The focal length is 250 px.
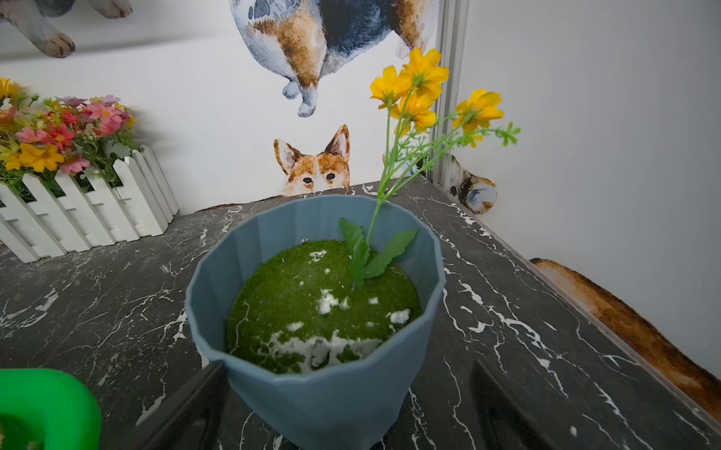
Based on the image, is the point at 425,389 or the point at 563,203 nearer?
the point at 425,389

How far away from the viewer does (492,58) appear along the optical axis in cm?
36.7

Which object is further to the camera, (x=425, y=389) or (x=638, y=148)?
(x=638, y=148)

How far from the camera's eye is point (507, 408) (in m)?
0.074

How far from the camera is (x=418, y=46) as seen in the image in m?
0.437

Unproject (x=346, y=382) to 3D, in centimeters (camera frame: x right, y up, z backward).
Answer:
(-0.1, -6.0, -10.5)

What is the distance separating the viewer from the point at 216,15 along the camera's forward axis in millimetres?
376

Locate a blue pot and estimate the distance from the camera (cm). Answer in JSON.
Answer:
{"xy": [323, 390], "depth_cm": 10.3}

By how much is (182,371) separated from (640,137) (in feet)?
1.473

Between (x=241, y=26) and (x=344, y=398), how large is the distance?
481 mm

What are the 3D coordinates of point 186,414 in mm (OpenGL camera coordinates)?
(-47, -50, -73)

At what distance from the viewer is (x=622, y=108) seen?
0.231 meters

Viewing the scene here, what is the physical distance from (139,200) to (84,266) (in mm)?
113

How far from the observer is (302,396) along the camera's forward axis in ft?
0.337

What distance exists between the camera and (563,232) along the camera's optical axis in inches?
11.96

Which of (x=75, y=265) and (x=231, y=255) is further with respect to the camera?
(x=75, y=265)

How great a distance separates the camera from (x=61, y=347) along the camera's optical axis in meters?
0.257

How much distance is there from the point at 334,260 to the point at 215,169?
401mm
